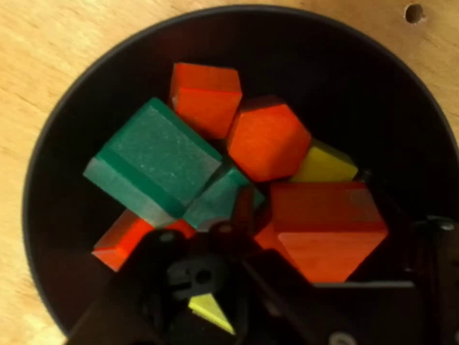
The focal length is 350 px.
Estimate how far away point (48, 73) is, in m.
0.176
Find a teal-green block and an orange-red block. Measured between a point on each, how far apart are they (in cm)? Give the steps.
Teal-green block: pixel (153, 165), depth ~ 14.6 cm
Orange-red block: pixel (205, 86), depth ~ 15.0 cm
Difference in the image plane ~ 4.0 cm
Depth difference = 15.0 - 14.6 = 0.4 cm
Total distance = sqrt(difference in the image plane**2 + depth difference**2) = sqrt(4.0**2 + 0.4**2) = 4.0 cm
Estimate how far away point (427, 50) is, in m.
0.187
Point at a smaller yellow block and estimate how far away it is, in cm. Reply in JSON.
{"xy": [327, 165], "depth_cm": 16.3}
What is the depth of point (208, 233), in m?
0.120
